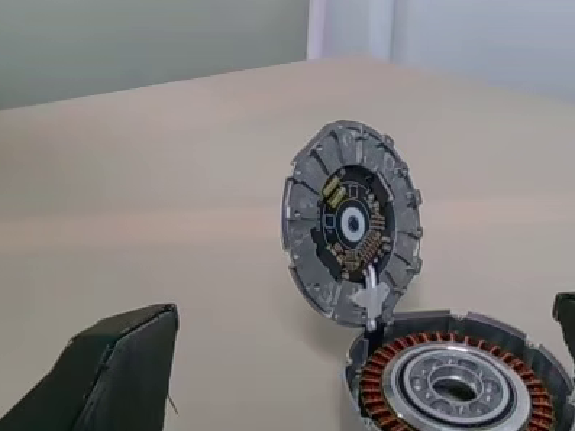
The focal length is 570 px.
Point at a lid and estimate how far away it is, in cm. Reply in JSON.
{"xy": [352, 227], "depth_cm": 25.3}
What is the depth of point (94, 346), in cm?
7.7
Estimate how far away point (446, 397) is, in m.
0.228
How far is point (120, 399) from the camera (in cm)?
7.5
